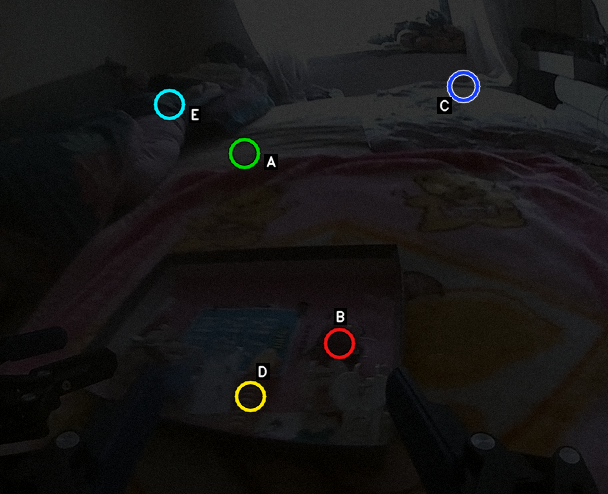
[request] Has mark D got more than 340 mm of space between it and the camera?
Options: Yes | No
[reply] No
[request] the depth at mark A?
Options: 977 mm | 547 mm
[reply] 977 mm
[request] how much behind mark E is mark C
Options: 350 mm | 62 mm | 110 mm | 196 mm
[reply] 350 mm
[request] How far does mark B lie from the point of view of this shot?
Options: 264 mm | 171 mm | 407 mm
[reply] 264 mm
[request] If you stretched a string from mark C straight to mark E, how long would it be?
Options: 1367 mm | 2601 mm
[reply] 1367 mm
